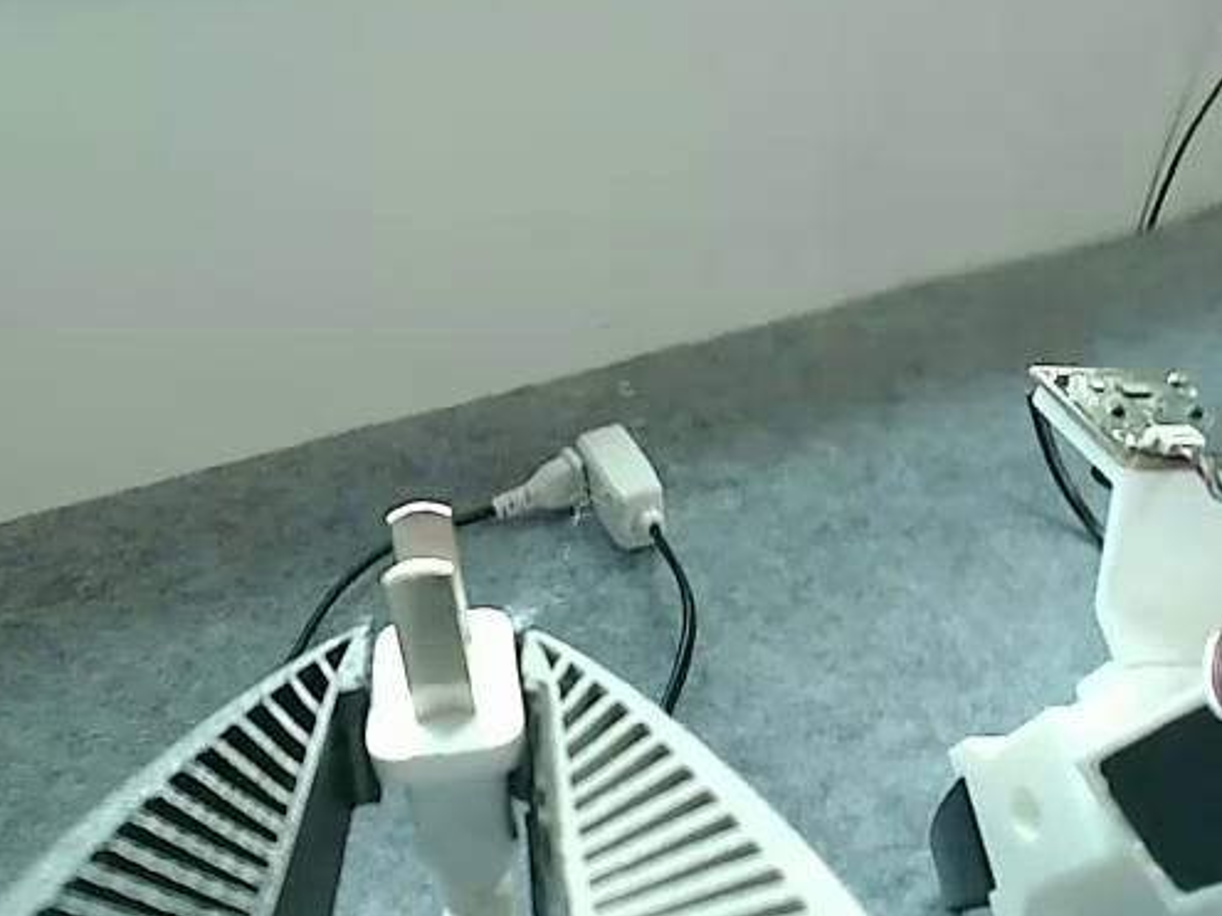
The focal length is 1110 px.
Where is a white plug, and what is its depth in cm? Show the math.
Position in the image: (625, 485)
Edge pixels: (592, 497), (655, 476)
Size in pixels = sqrt((655 - 592)**2 + (497 - 476)**2) = 66 px
Real size ~ 2.7 cm
Distance from the camera = focal length * real size / size in pixels = 1110 * 2.7 / 66 = 45.4 cm
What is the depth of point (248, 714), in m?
0.114
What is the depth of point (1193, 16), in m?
0.597
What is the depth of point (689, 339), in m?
0.572
